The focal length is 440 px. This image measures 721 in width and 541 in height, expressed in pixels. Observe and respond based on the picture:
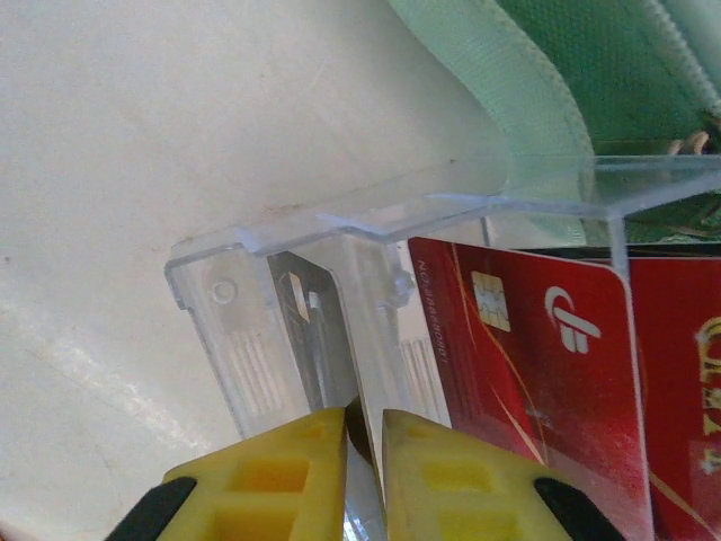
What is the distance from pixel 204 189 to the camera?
0.444 ft

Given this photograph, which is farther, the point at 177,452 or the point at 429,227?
the point at 177,452

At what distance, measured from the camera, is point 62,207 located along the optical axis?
0.426 feet

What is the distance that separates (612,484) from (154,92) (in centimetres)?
14.3

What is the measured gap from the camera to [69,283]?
13.6cm

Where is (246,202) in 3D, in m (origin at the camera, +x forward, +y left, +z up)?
(0.138, 0.035, 0.021)

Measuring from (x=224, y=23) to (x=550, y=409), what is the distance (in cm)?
12.8

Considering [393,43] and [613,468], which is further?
[393,43]

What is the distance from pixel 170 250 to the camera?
138mm

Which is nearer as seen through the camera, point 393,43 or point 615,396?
point 615,396

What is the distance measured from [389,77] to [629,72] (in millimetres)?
74

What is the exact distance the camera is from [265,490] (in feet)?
0.229

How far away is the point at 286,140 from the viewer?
13.6cm

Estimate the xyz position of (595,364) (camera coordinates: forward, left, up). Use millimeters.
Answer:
(67, -36, -14)

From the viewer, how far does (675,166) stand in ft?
0.235

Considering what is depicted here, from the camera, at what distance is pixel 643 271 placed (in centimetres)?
7.0
